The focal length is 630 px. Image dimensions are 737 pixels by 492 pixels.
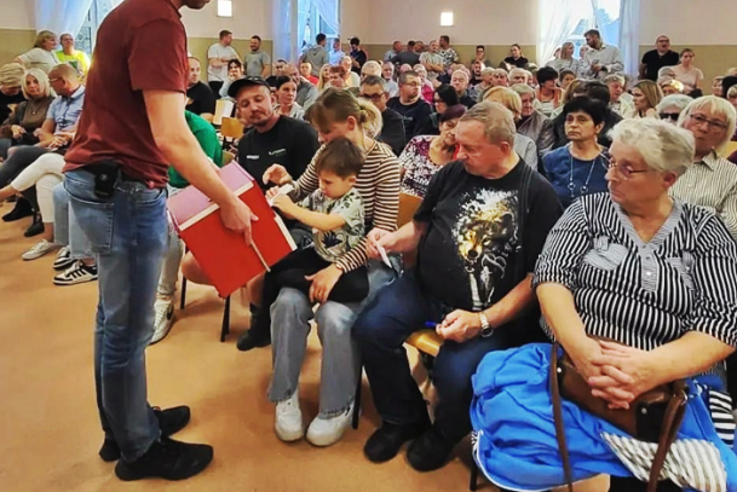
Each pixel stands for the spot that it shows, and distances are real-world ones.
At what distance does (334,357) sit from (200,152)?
86 cm

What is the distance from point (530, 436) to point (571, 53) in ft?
30.9

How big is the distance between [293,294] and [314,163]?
1.71ft

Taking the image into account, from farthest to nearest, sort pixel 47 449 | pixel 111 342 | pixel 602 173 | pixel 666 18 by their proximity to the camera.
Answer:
1. pixel 666 18
2. pixel 602 173
3. pixel 47 449
4. pixel 111 342

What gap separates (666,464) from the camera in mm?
1334

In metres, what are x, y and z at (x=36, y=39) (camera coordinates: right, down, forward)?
(-3.94, -2.46, 7.36)

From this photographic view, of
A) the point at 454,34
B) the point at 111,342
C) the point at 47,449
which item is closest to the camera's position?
the point at 111,342

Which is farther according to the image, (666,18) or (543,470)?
(666,18)

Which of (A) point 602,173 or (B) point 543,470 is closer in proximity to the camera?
(B) point 543,470

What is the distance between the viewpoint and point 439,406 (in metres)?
1.88

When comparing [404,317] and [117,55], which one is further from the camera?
[404,317]

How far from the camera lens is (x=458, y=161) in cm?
203

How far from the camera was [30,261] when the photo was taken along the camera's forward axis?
388 centimetres

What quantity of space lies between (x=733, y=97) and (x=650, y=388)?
446 centimetres

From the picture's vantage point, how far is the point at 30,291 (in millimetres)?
3420

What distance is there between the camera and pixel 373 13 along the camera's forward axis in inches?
488

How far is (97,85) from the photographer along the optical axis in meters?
1.55

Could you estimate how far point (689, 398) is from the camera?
4.66 feet

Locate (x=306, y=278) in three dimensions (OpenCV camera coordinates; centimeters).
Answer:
(-21, 11, 213)

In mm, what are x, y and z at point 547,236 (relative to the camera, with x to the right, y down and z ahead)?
(511, -28, 1788)

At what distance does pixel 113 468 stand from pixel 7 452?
0.38m

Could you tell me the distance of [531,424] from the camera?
1.44 meters

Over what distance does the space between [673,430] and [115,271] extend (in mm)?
1381
